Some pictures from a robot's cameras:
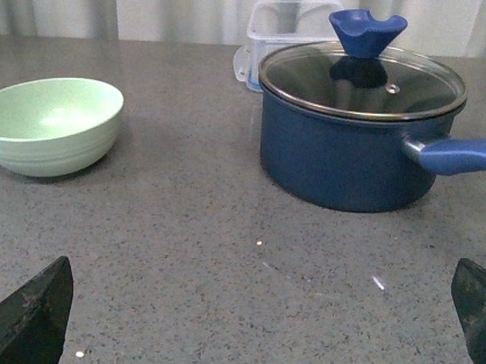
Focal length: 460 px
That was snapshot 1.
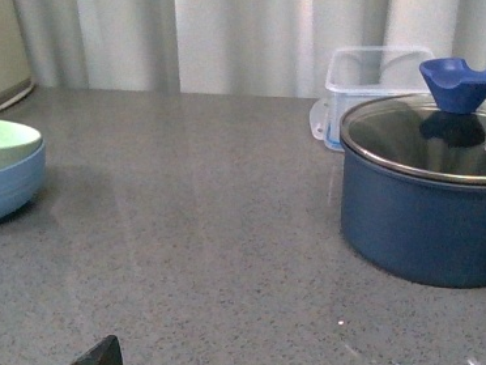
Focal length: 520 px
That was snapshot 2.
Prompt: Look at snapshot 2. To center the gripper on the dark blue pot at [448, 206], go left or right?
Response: The dark blue pot at [448, 206] lies to the gripper's right.

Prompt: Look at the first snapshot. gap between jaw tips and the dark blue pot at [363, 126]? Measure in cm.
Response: The gap between the jaw tips and the dark blue pot at [363, 126] is about 25.7 centimeters.

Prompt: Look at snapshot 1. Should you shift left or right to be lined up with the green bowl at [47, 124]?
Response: To bring the tool in line with the green bowl at [47, 124], nudge it left.

